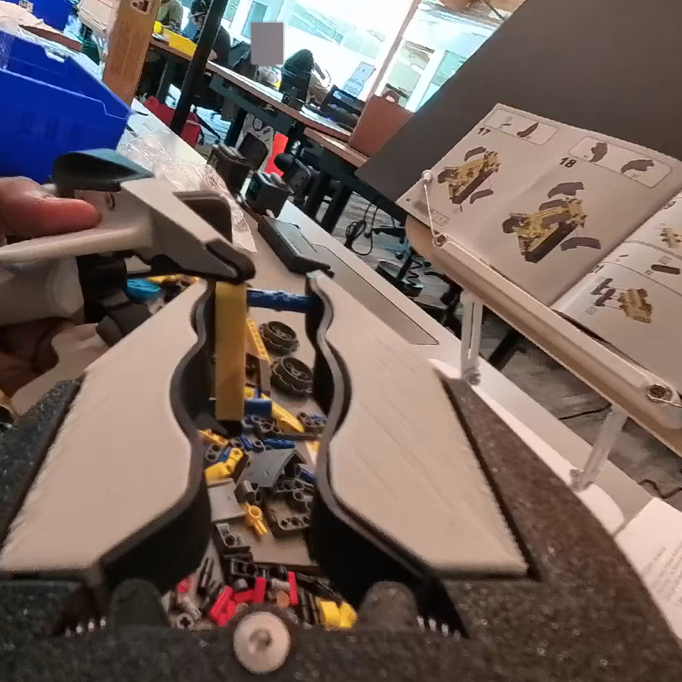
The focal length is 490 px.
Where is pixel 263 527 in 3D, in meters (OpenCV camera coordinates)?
(-0.042, 0.096, 0.255)

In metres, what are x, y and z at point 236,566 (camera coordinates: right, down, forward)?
(-0.050, 0.105, 0.229)

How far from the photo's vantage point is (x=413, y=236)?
0.465 metres

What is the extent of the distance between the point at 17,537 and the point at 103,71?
0.939 meters

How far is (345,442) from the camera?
82mm

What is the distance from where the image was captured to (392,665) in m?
0.052

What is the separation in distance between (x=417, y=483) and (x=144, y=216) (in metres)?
0.113

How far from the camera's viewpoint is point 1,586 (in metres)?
0.056

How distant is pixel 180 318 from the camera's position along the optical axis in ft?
0.354

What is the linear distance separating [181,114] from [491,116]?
142.0cm

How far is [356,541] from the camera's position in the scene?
0.072 meters

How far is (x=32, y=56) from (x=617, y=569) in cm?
73.0

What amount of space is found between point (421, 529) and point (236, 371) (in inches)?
2.76

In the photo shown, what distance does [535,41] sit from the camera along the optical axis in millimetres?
485

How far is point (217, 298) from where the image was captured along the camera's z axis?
0.121m

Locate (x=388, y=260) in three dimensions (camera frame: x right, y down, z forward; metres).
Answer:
(0.337, -0.639, 3.922)

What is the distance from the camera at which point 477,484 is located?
3.09 inches
